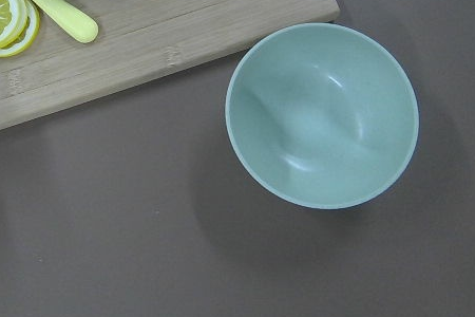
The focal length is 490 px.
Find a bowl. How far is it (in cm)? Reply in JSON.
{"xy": [322, 105], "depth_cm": 40.9}
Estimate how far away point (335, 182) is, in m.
0.375
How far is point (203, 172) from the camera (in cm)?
40.3
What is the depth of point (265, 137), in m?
0.399
